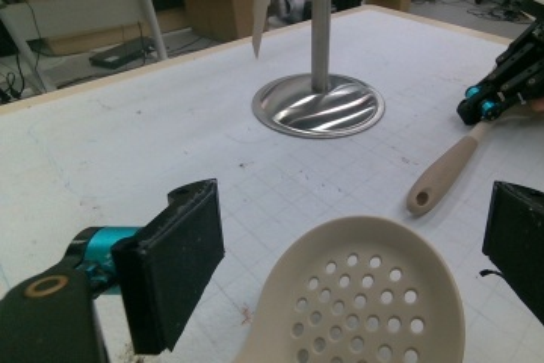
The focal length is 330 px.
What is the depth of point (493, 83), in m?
0.33
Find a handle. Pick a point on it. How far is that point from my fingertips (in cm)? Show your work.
Where the fingertips would meet: at (348, 202), depth ≈ 11.4 cm
Handle: at (445, 171), depth ≈ 26.2 cm
Forward = object depth − fingertip depth = 26.2 − 11.4 = 14.8 cm
Right of the fingertips ≈ 9.0 cm
Down from the fingertips ≈ -1.5 cm
Distance = √(forward² + right² + down²) = √(14.8² + 9.0² + (-1.5)²) = 17.4 cm
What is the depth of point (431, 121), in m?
0.35
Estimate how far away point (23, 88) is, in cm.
160.9
